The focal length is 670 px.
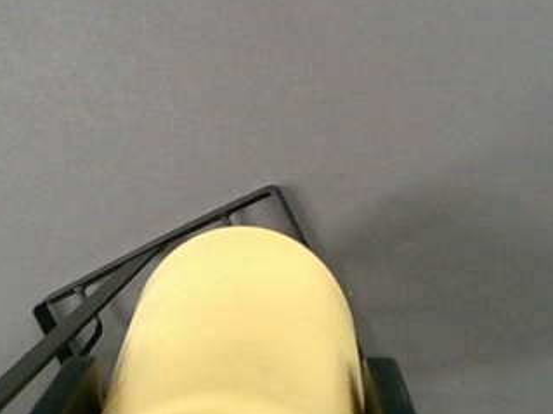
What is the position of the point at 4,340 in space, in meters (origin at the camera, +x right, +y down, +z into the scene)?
(-0.136, 0.066, 0.336)

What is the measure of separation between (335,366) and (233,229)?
0.189 ft

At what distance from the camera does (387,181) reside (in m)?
0.301

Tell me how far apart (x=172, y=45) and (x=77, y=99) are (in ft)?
0.171

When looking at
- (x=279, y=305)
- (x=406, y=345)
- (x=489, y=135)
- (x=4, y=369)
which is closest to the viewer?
(x=279, y=305)

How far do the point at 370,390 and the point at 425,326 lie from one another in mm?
173

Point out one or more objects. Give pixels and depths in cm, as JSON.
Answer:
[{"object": "cup", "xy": [231, 413], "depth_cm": 11.8}]

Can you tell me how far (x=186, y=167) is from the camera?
30.9 cm

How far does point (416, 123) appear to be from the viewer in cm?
29.5

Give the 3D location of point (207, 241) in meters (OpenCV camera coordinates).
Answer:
(-0.019, 0.009, 0.182)

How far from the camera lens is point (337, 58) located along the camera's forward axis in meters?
0.293

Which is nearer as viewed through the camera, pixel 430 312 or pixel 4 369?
pixel 430 312

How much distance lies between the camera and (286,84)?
0.297m

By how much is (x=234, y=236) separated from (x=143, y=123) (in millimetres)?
140

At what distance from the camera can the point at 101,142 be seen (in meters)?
0.311

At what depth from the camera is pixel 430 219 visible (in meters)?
0.303

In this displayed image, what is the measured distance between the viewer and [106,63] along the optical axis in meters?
0.303

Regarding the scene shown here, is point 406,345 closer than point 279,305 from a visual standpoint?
No
